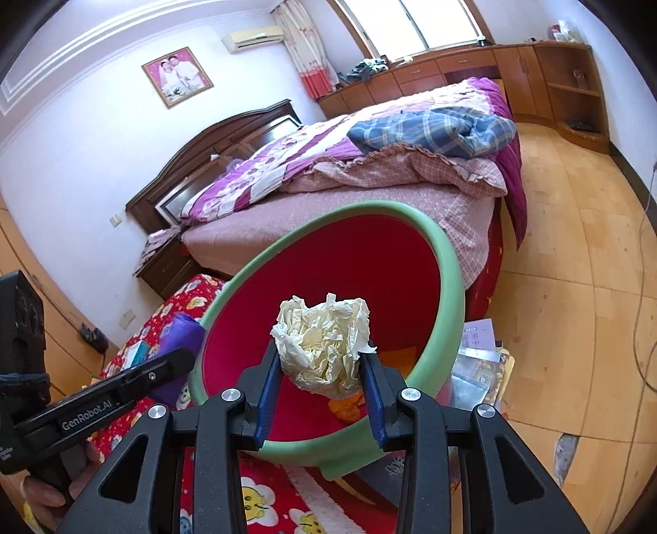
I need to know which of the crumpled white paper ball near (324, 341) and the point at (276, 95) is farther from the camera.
Farther: the point at (276, 95)

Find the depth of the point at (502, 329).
Close to 608 mm.

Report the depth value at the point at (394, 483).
About 247 mm.

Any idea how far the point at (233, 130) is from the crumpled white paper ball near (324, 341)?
About 2632 mm apart.

